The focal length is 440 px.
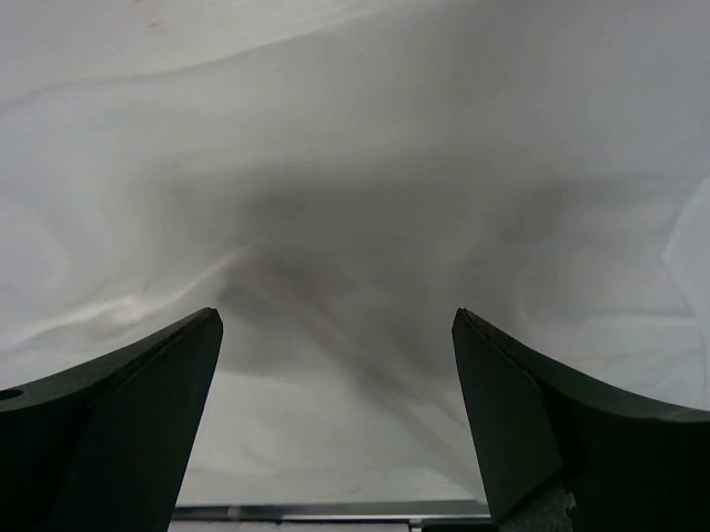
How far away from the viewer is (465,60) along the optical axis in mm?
130

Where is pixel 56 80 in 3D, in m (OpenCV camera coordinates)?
(-0.099, -0.064, 0.142)

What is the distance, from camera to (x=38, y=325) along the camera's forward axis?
20.7cm

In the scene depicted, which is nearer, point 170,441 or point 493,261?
point 170,441

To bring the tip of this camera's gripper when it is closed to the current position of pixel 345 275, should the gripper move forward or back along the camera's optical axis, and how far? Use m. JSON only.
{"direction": "forward", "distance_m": 0.028}

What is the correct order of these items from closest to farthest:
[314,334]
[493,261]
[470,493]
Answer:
[493,261] → [314,334] → [470,493]

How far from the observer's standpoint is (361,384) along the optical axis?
0.21 meters

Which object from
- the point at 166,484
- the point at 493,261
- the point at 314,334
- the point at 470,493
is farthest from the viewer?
the point at 470,493

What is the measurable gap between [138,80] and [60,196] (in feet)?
0.20

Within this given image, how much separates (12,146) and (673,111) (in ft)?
0.74

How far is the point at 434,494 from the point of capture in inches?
10.47

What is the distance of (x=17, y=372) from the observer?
22.9 cm

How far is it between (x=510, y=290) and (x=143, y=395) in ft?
0.45

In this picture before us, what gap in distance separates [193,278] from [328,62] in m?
0.10

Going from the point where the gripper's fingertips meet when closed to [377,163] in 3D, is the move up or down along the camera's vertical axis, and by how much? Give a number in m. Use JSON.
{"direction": "up", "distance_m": 0.054}

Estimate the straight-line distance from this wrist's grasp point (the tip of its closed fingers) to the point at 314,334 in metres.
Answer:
0.05

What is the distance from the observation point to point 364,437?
238mm

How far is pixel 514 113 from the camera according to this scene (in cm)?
13.7

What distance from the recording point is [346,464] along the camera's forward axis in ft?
0.83

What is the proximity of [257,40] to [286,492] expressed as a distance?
0.848 feet

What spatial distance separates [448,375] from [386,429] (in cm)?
5.2

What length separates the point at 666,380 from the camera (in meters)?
0.20

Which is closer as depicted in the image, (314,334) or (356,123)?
(356,123)

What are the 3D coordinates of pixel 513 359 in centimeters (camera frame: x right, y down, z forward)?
(3.6, 2.0, 9.9)

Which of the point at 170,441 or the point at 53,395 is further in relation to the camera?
the point at 170,441

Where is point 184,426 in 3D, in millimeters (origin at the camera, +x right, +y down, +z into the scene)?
(-47, 43, 120)

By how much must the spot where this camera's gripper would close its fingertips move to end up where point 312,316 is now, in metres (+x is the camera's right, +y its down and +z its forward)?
(-0.013, 0.003, 0.042)
